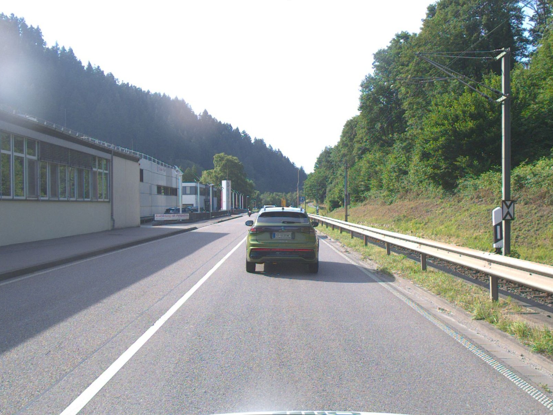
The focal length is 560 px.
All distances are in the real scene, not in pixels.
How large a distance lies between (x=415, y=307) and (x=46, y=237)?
1715 cm

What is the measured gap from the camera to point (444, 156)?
4460 cm

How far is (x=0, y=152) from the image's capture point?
1807 centimetres

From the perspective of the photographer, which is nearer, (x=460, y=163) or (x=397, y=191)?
(x=460, y=163)

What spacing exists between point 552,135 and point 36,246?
38.5m

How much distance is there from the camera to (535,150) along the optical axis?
4290cm

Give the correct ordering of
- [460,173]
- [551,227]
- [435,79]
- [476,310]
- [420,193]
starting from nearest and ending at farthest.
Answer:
1. [476,310]
2. [435,79]
3. [551,227]
4. [460,173]
5. [420,193]

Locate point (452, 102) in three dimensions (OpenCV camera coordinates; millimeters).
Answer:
(14578, -8245, 45923)

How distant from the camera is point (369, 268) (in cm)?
1458

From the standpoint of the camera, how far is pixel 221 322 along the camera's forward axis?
24.2 feet

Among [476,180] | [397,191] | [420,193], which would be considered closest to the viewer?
[476,180]

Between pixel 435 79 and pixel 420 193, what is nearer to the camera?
pixel 435 79

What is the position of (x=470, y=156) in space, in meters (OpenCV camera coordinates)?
(16.57, -4.15, 47.19)

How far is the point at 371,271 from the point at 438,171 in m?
33.6

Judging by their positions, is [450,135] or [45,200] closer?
[45,200]

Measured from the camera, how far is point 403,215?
48445mm

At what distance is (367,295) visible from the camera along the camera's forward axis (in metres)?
9.86

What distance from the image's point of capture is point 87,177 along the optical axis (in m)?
27.0

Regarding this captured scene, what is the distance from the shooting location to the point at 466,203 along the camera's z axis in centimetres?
4062

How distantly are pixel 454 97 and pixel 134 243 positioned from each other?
1290 inches

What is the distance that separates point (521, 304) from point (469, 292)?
1.12 m

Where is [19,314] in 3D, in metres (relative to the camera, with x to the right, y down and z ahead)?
(-3.58, 1.42, 7.86)

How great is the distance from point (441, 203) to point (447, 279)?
3612cm
